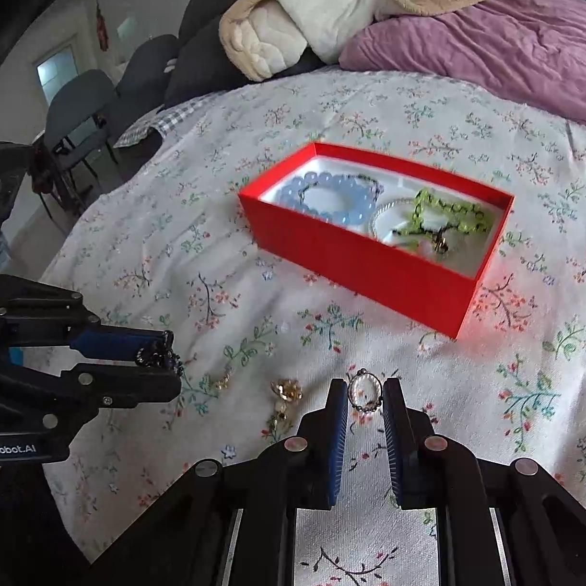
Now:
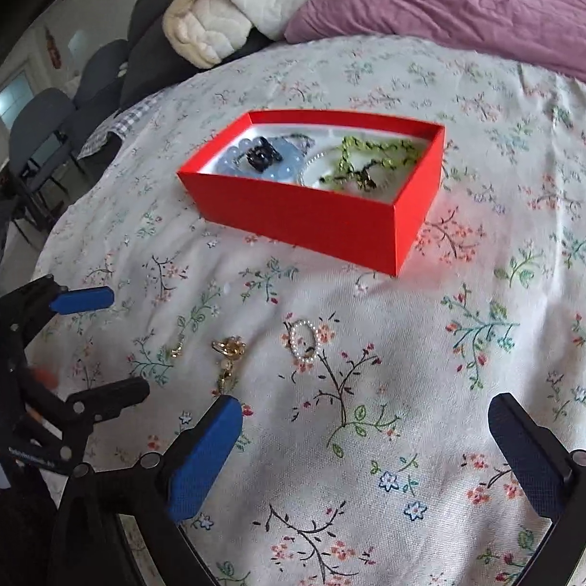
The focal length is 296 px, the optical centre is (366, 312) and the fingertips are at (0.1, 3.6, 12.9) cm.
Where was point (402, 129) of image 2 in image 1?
[474, 193]
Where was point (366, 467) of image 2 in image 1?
[419, 518]
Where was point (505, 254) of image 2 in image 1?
[553, 327]
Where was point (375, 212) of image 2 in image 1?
[453, 282]
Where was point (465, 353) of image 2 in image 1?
[514, 419]
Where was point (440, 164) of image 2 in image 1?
[503, 231]
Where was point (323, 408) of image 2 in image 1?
[382, 461]
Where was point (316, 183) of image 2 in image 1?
[389, 236]
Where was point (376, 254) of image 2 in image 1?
[440, 317]
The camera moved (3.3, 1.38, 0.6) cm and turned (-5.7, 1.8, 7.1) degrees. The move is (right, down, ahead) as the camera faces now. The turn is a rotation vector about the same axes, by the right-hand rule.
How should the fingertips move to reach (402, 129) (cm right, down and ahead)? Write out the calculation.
Match in image 1: (474, 193)
Lens distortion: too large to triangulate
Depth by eye ~ 17.5 cm
Right of the camera ~ 2.5 cm
Down from the camera ~ -12.7 cm
From the fingertips = (right, down, depth) - fingertips = (2.5, -12.7, 17.5) - (0.1, 3.6, 12.9) = (2.4, -16.3, 4.6) cm
Between the fingers? no
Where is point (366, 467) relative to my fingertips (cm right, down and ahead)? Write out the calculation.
Match in image 1: (419, 518)
Lens distortion: too large to triangulate
Depth by eye ~ 12.0 cm
Right of the camera ~ 0.0 cm
Down from the camera ~ 6.9 cm
From the fingertips = (right, down, depth) - fingertips = (0.0, 6.9, 12.0) - (0.1, 3.6, 12.9) = (-0.1, 3.3, -0.9) cm
Between the fingers? no
